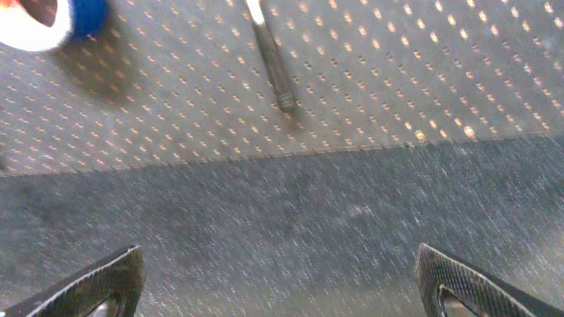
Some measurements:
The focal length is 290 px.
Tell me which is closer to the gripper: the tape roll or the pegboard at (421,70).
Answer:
pegboard
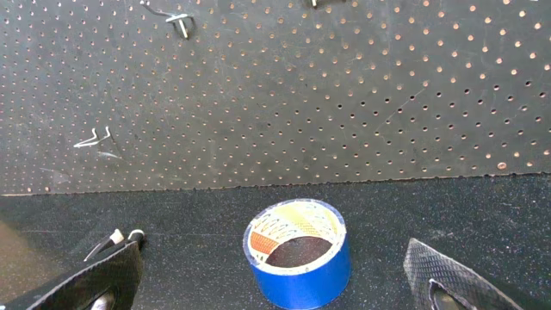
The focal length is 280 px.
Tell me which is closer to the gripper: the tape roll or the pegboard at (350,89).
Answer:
tape roll
